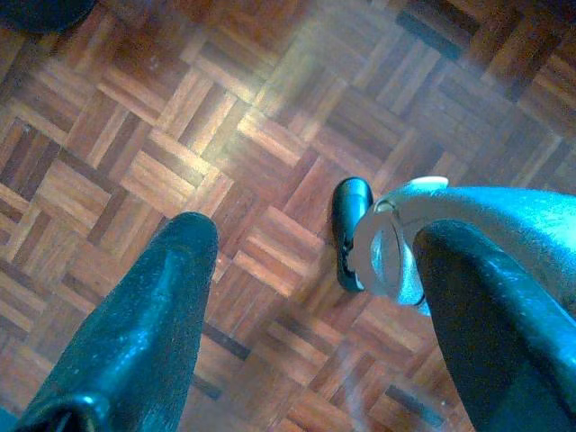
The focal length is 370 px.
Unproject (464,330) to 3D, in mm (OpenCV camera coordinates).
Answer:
(37, 24, 75)

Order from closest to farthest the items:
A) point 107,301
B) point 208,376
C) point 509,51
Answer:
1. point 107,301
2. point 509,51
3. point 208,376

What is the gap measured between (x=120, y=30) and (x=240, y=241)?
1.423 feet

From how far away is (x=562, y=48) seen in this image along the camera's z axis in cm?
60.1

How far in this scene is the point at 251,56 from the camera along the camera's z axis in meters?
0.625

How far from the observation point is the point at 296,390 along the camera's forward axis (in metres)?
0.688

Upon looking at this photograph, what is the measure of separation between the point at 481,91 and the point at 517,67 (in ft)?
0.228

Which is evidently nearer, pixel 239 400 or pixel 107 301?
pixel 107 301

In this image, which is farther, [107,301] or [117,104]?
[117,104]

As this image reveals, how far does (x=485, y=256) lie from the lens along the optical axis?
0.073 m

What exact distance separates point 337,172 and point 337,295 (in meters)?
0.224

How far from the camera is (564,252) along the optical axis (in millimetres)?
132

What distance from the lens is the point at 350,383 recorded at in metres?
0.681

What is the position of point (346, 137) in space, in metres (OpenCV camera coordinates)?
(0.102, -0.137, 0.631)

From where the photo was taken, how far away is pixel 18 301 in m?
0.705

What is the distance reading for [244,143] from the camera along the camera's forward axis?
0.642 meters

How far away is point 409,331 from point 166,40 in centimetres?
68.7

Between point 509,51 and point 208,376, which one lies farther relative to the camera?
point 208,376

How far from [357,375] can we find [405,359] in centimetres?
9.4

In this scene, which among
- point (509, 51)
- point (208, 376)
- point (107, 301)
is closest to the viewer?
point (107, 301)

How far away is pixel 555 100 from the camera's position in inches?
24.07

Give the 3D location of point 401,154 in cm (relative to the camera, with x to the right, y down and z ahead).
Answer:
(19.8, -10.7, 62.8)

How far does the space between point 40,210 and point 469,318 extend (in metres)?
0.798
